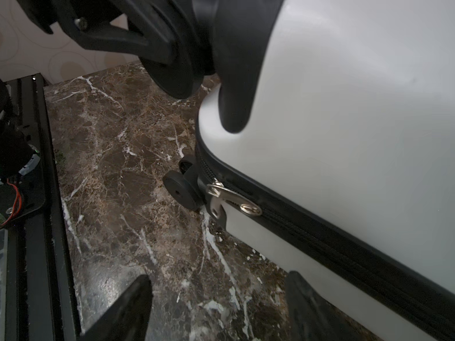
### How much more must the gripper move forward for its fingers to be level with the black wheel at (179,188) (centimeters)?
about 13.6 centimeters

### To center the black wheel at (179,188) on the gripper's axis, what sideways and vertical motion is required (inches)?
1.9 inches to the left, 1.3 inches down

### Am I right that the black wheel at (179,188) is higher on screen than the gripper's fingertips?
yes

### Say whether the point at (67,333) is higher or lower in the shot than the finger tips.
lower

